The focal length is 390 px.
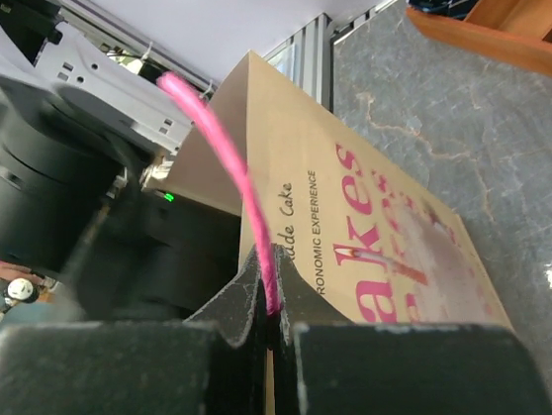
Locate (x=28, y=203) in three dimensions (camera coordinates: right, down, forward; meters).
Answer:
(-0.108, -0.002, 0.167)

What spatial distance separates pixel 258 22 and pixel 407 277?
2.008ft

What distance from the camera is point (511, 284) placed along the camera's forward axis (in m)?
0.32

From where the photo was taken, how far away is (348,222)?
19.6 cm

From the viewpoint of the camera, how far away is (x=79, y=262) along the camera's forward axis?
0.475 feet

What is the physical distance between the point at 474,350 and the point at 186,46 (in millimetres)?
814

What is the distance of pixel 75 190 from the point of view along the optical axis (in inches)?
6.83

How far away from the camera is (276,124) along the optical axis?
0.19 m

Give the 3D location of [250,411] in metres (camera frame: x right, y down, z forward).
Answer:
(-0.004, 0.034, 0.065)

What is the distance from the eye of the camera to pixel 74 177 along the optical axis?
0.557ft

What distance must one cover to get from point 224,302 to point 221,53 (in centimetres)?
75.8

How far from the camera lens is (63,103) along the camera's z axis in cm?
16.6

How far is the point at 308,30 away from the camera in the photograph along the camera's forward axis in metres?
0.68

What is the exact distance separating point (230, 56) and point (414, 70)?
42.5 cm

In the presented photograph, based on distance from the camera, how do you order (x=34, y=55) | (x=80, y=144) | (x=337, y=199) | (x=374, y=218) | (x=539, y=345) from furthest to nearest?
(x=34, y=55)
(x=539, y=345)
(x=374, y=218)
(x=337, y=199)
(x=80, y=144)

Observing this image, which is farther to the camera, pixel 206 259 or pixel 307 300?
pixel 206 259

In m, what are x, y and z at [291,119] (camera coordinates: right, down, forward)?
(0.008, -0.046, 0.202)

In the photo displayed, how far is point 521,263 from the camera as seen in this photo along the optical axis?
31.8cm

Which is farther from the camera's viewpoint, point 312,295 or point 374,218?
point 374,218

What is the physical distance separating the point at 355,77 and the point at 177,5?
1.158 ft

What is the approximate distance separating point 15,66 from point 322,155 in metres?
0.18

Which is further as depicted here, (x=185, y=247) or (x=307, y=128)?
(x=307, y=128)

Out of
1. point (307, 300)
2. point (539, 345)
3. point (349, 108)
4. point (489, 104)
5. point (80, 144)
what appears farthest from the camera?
point (349, 108)
